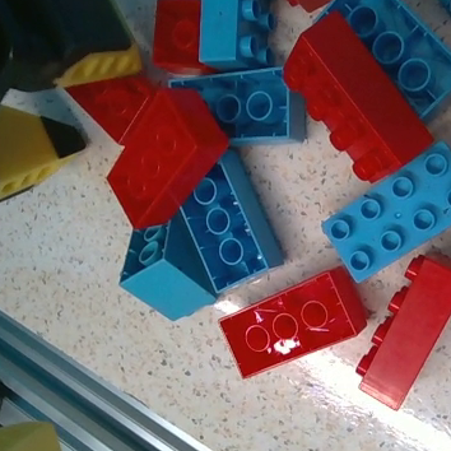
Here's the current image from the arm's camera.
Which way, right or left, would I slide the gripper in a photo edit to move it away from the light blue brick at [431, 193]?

Left.

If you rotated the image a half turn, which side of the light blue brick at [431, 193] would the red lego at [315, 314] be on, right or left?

Right.

